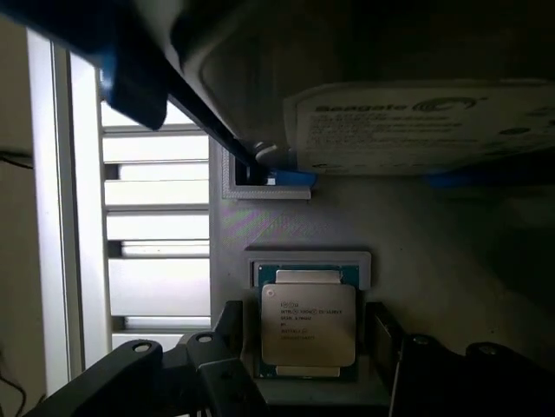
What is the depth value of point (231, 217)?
~6.5 in
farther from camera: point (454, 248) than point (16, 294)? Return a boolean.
false
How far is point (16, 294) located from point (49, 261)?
~44.2 in
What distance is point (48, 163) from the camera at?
~6.8 in
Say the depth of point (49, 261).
~6.9 in
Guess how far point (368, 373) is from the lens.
~6.1 in
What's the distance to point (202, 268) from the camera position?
~6.8 in
